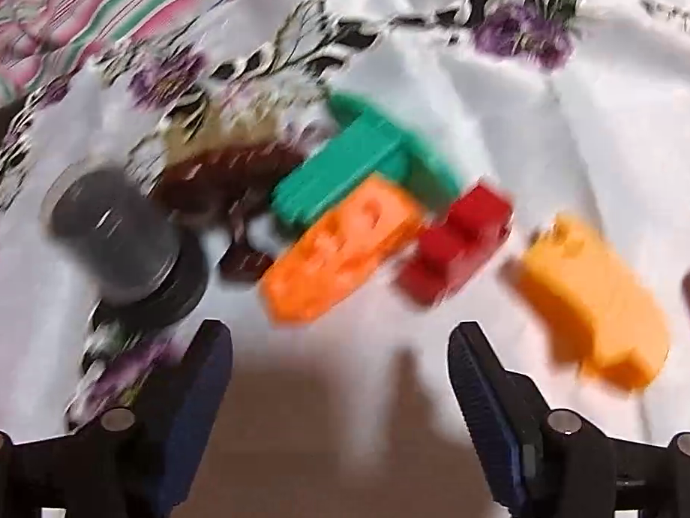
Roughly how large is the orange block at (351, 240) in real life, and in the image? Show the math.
Actual span ≈ 6.6 cm
Opposite edges: (271, 314), (405, 192)
Span in pixels = √((405 - 271)² + (314 - 192)²) = 181 px
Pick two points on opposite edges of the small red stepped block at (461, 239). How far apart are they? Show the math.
Actual span ≈ 4.9 cm
Opposite edges: (408, 295), (502, 196)
Span in pixels = √((502 - 408)² + (295 - 196)²) = 137 px
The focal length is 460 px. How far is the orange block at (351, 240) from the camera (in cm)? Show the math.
Distance = focal length × actual span / span in pixels = 460 × 6.6 / 181 = 16.8 cm
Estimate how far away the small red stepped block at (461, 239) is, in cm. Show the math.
Distance = focal length × actual span / span in pixels = 460 × 4.9 / 137 = 16.5 cm
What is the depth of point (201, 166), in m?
0.16
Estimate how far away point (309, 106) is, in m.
0.24
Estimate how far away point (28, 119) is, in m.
0.32
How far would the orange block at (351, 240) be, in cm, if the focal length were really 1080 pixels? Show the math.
Distance = focal length × actual span / span in pixels = 1080 × 6.6 / 181 = 39.4 cm
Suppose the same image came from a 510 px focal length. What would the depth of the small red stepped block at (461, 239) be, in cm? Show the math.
Distance = focal length × actual span / span in pixels = 510 × 4.9 / 137 = 18.2 cm
